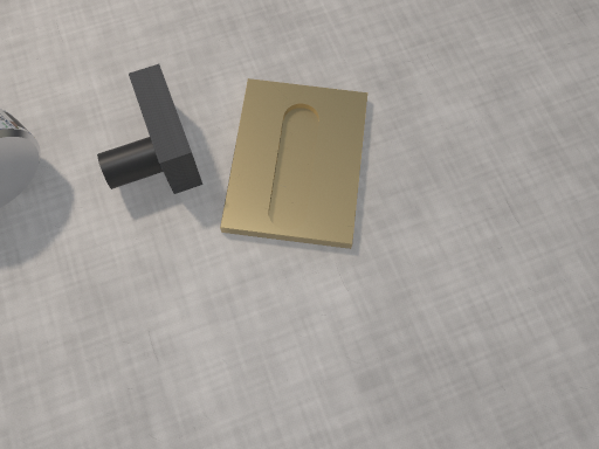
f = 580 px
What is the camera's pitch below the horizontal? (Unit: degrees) 70
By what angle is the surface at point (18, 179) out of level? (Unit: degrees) 90
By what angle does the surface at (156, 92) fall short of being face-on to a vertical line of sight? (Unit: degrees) 0
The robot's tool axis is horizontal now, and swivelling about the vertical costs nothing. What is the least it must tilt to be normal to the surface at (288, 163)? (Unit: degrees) 90
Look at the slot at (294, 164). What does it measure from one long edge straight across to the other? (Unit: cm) 3
